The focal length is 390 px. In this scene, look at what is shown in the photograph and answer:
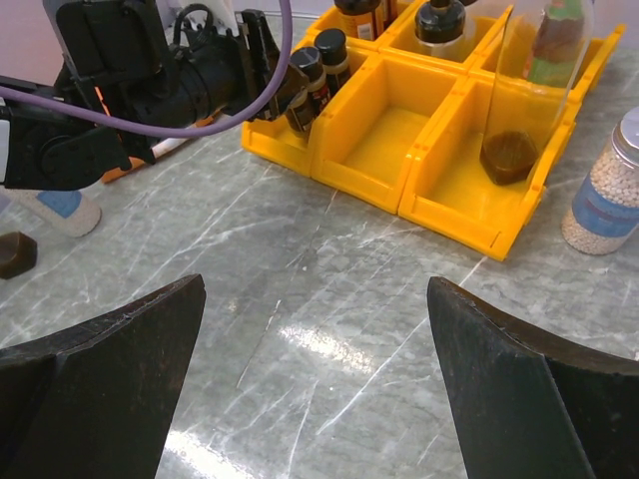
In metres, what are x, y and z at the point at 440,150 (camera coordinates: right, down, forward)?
(0.126, -0.097, 0.436)

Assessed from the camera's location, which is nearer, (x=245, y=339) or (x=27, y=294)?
(x=245, y=339)

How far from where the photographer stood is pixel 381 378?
0.380 m

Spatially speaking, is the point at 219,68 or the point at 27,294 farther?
the point at 27,294

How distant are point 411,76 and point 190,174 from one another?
335 millimetres

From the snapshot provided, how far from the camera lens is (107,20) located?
0.258 meters

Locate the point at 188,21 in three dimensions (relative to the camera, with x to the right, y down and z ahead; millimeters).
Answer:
(-130, -202, 363)

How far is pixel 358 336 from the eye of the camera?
40.6cm

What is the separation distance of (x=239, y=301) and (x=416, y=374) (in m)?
0.211

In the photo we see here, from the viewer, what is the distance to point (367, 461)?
1.143 ft

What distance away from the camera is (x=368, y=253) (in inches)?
17.72

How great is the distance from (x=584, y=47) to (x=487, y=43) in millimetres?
168

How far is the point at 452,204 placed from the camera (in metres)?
0.457

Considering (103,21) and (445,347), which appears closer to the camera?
(445,347)

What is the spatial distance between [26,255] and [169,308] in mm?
557

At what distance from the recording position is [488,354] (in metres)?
0.093

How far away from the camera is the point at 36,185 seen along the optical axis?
0.285 m
